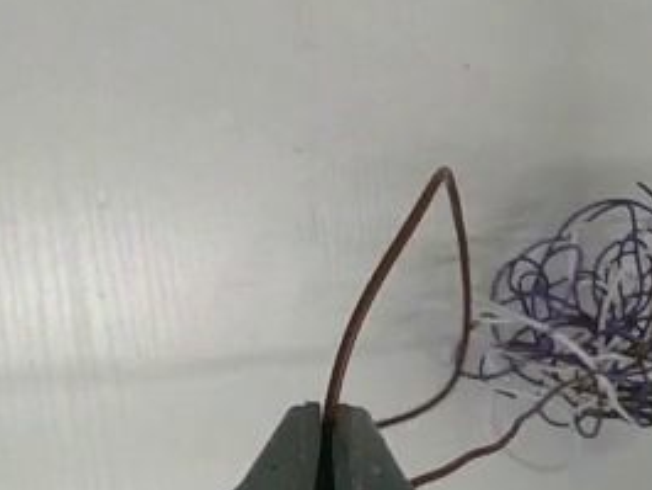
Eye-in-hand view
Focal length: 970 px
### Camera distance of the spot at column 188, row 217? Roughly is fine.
approximately 38 cm

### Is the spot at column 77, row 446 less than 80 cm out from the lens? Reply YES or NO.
YES

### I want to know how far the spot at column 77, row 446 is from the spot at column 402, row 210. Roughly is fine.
approximately 17 cm

